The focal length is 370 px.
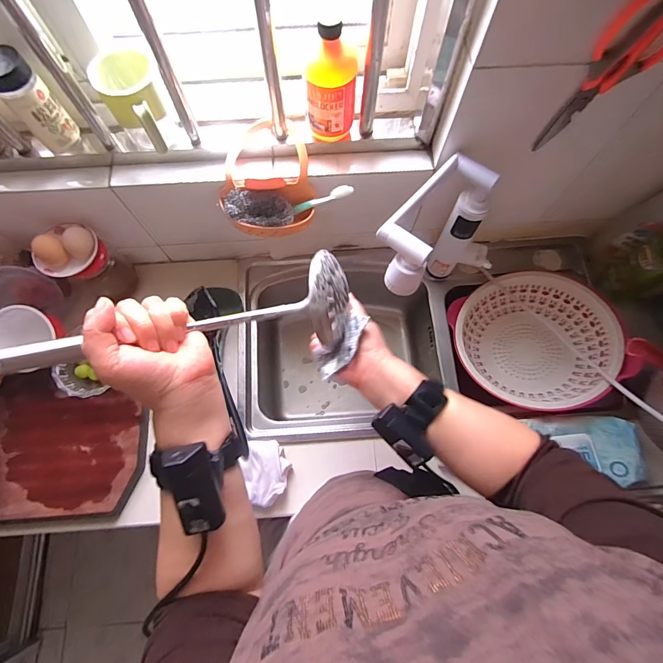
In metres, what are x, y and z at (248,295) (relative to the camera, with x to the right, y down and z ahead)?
(-0.176, -0.076, 0.784)

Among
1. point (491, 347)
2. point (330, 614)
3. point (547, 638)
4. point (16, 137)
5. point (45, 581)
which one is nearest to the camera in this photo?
point (547, 638)

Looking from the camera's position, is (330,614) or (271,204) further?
(271,204)

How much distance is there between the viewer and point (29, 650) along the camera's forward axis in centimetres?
117.1

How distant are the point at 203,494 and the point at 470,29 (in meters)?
0.559

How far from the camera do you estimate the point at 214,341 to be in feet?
2.335

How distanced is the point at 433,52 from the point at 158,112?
37.2cm

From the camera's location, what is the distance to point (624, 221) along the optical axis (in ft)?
2.335

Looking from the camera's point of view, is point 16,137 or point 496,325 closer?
point 16,137

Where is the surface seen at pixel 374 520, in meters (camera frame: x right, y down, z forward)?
(0.037, 0.163, 0.321)

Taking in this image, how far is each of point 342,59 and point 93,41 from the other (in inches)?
13.17

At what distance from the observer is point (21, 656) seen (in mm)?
1148

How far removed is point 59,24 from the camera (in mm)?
475

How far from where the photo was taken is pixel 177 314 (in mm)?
322

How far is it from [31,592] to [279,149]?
5.285 ft

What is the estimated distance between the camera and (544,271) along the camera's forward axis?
0.778 metres

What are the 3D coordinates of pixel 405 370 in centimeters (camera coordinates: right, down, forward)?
(8.8, 4.7, 44.1)

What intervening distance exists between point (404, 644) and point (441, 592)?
3.8cm

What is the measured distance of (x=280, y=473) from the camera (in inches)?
25.19

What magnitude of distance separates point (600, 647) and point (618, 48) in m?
0.543

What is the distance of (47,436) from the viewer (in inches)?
26.82

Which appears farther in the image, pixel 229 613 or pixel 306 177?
pixel 306 177

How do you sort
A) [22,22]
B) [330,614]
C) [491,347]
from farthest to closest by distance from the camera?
[491,347]
[22,22]
[330,614]
